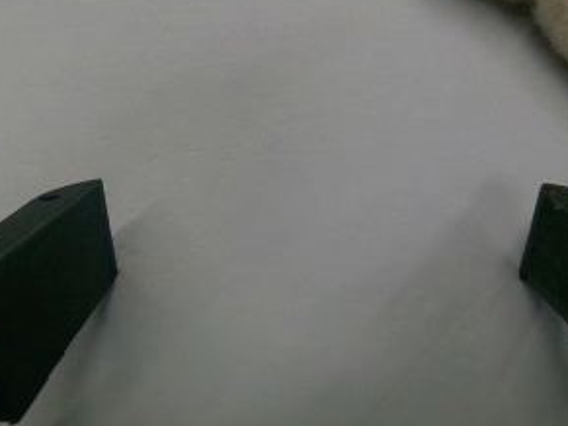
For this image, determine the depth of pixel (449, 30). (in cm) 12.8
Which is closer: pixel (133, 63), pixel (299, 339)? pixel (299, 339)
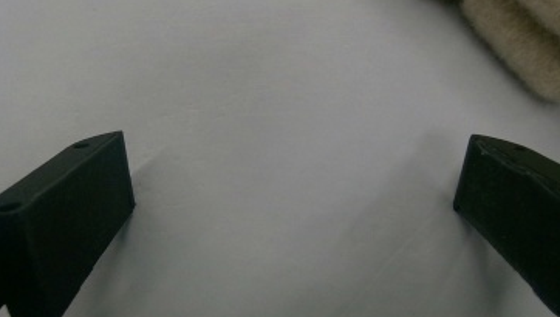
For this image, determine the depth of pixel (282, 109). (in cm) 11.1
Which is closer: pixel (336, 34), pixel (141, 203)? pixel (141, 203)
